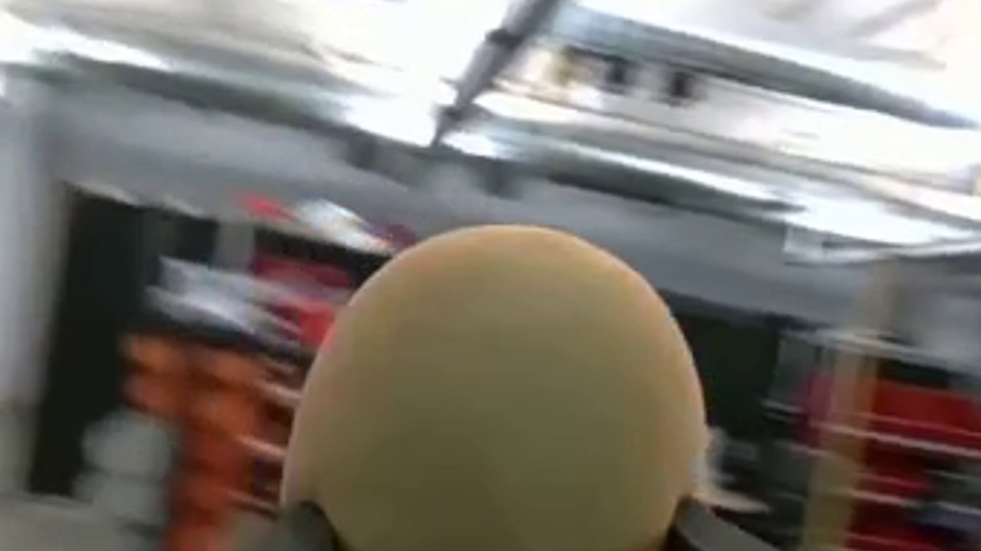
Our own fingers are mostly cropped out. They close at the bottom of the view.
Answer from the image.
Query: Determine how far the end effector tips are from the tan oval fruit at (497, 506).
Result: 1.5 cm.
